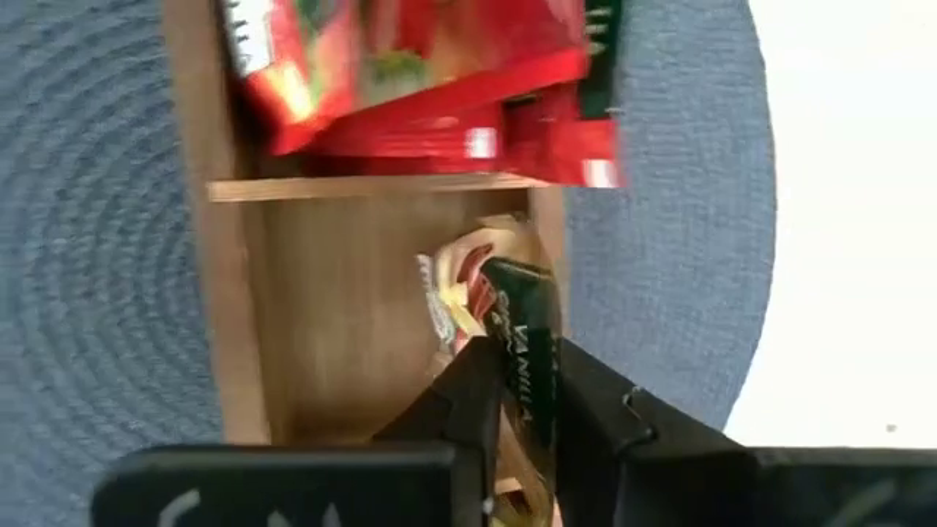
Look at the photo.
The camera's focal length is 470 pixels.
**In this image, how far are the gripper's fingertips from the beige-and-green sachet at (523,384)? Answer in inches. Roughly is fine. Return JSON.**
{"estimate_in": 1}

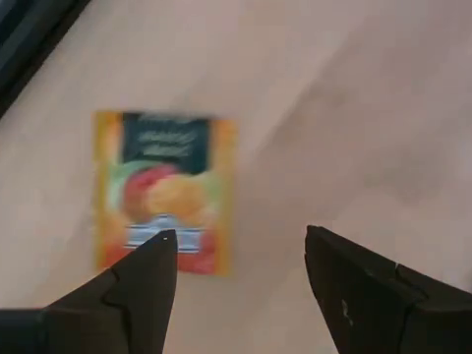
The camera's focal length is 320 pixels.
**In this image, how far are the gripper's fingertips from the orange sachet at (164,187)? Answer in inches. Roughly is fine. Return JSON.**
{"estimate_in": 2}

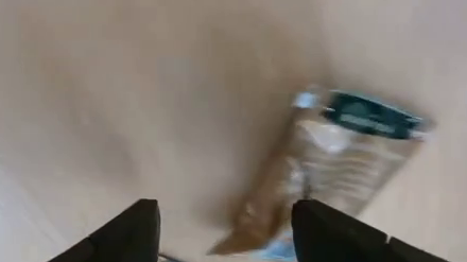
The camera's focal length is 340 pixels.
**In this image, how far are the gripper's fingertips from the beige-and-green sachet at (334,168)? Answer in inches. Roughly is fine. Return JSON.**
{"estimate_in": 2}

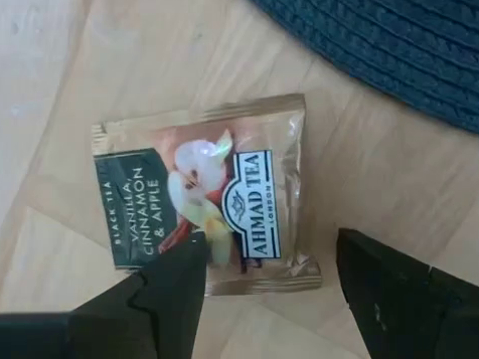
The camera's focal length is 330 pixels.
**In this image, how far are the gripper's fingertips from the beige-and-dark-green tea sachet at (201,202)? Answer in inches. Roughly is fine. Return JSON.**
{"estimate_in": 1}

